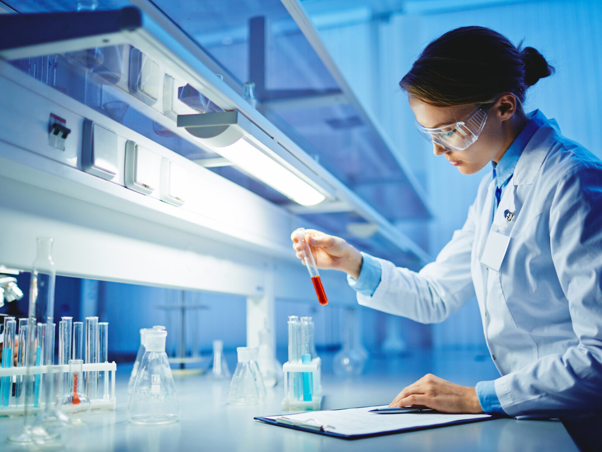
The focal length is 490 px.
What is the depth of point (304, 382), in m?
1.258
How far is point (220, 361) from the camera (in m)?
2.086
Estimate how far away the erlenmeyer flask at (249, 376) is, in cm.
137.0
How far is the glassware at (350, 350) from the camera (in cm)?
247.1
